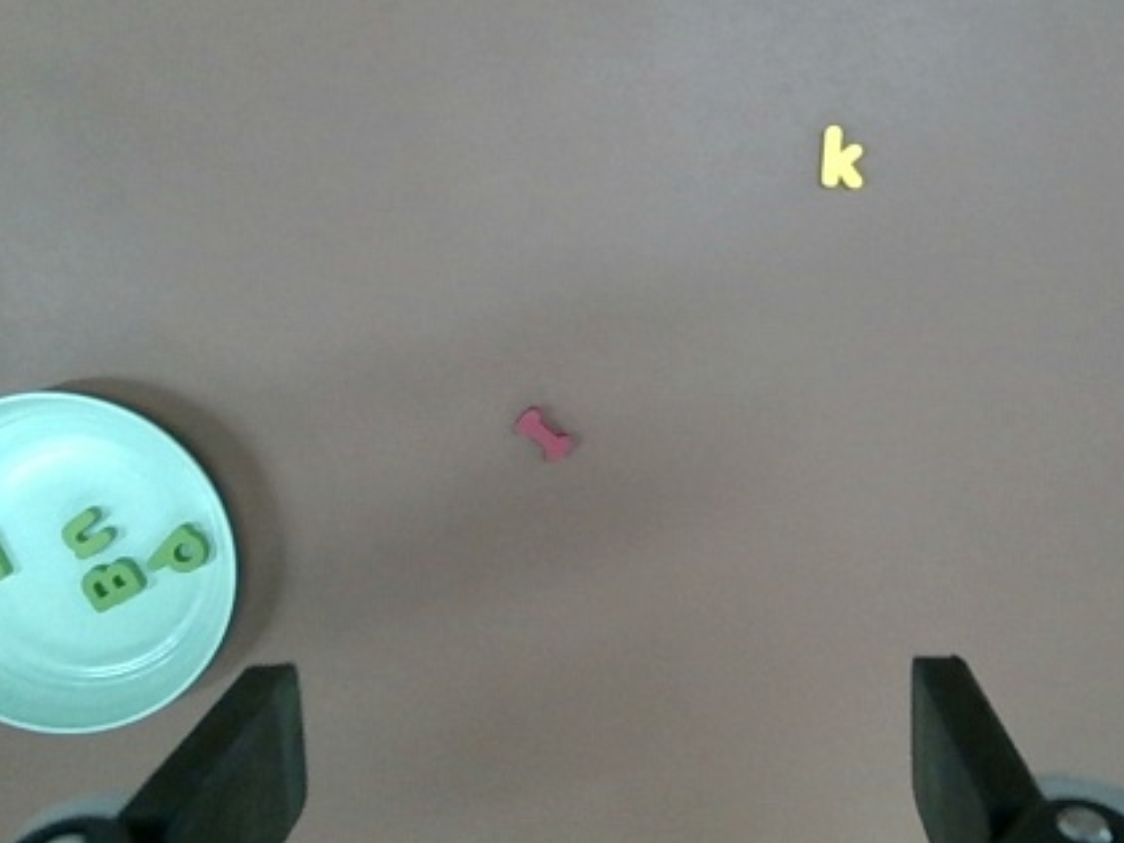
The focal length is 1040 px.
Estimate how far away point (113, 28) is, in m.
0.566
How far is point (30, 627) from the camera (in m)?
0.599
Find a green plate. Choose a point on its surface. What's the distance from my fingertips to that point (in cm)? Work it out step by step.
Where the fingertips would meet: at (608, 675), depth ≈ 16.4 cm
Green plate: at (57, 536), depth ≈ 59.3 cm
Forward = object depth − fingertip depth = 59.3 − 16.4 = 42.9 cm
Right of the fingertips ≈ -34.7 cm
Down from the fingertips ≈ 7.8 cm
Total distance = √(forward² + right² + down²) = √(42.9² + (-34.7)² + 7.8²) = 55.7 cm
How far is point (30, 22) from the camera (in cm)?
56.5
